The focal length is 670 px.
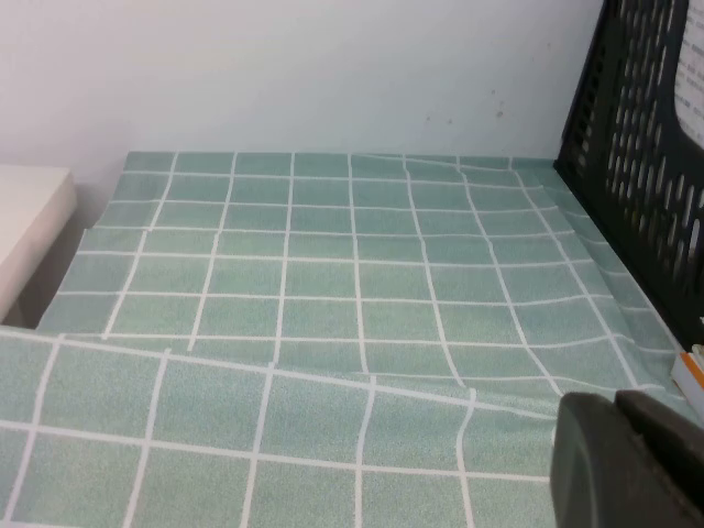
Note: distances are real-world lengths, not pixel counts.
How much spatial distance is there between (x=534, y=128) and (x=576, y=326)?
0.256 metres

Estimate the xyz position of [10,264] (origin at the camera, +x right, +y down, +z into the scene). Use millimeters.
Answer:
(-228, -4, 446)

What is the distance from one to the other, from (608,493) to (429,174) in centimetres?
51.3

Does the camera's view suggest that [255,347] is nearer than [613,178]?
Yes

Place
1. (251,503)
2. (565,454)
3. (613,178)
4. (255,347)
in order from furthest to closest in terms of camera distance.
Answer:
(613,178)
(255,347)
(251,503)
(565,454)

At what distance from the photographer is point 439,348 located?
39.5cm

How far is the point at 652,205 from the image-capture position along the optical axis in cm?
45.2

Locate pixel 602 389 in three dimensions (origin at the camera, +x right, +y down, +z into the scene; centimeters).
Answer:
(13.2, 6.4, 36.1)

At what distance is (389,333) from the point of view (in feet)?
1.323

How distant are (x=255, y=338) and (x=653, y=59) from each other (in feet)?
1.068

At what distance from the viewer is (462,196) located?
0.552 metres

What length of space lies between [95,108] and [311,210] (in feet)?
0.664

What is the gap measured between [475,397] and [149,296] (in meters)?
0.213

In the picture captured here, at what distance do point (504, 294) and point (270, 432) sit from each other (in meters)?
0.198

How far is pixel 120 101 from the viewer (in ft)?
1.811

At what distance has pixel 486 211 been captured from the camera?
1.751 ft

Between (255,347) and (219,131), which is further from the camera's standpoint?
(219,131)

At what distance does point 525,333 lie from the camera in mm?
406

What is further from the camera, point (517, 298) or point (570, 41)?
point (570, 41)

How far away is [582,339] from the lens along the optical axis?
399 millimetres

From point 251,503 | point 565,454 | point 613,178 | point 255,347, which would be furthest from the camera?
point 613,178

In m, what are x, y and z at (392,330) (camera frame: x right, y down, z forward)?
(0.023, 0.036, 0.406)

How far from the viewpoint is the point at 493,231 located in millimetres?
508
